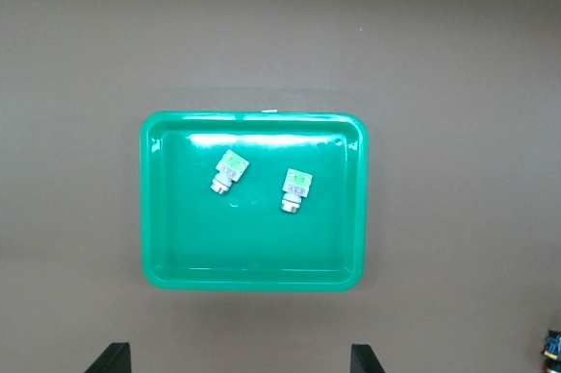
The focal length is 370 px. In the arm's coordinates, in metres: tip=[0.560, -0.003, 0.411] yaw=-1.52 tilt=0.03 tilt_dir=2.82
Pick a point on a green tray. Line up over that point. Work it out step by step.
Green tray: pixel (254, 250)
Going straight down, the gripper lands at: (262, 221)
Offset right in the image ≈ -0.013 m
Offset up in the image ≈ -0.045 m
Image right, in the arm's axes = (cos(yaw), sin(yaw)) = (cos(-1.52), sin(-1.52)) = (0.051, -0.999)
Image up, in the arm's axes = (-sin(yaw), cos(yaw)) = (0.999, 0.051)
Move = offset right × image right + offset up × image up = -0.013 × (0.051, -0.999) + (-0.045) × (0.999, 0.051) = (-0.046, 0.011) m
New position = tip + move = (0.560, -0.003) + (-0.046, 0.011) = (0.514, 0.008) m
Length of the move = √((-0.046)² + 0.011²) = 0.047 m
Lined up before moving (within 0.02 m)? 0.047 ≥ 0.02, so no
